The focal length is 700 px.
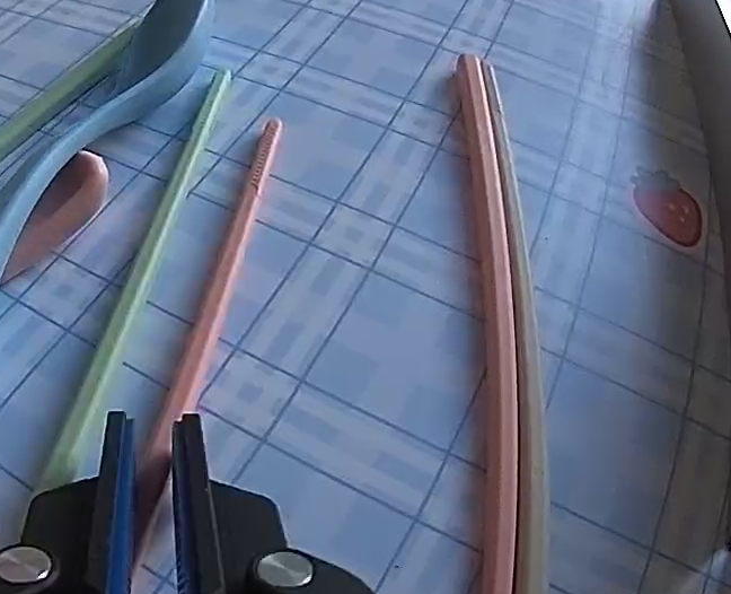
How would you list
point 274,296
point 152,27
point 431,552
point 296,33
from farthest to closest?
point 296,33 > point 152,27 > point 274,296 > point 431,552

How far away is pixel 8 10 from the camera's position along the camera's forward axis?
22.4 centimetres

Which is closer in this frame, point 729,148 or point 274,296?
point 274,296

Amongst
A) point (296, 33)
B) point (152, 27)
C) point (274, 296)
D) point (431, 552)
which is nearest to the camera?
point (431, 552)

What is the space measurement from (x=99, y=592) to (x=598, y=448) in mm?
110

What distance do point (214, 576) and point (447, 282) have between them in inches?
4.00

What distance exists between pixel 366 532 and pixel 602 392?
0.065 metres

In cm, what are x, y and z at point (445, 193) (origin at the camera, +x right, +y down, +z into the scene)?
(2.2, -2.7, 18.6)

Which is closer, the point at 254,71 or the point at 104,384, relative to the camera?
the point at 104,384

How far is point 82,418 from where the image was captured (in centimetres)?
13.1

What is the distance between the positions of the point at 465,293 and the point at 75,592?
4.53 inches

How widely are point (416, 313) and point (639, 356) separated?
58mm

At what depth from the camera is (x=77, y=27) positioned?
0.717 feet

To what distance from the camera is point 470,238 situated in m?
0.178

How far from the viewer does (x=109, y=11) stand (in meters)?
0.226

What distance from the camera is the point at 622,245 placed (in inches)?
7.24

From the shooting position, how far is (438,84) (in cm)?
21.6

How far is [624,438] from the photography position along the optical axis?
0.490ft

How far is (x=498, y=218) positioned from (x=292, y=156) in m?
0.059

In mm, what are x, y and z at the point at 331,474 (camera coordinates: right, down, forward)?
(-6, 35, 136)

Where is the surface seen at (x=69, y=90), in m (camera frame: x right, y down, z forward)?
(-0.090, -0.065, 0.196)

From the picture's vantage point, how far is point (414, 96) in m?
0.211
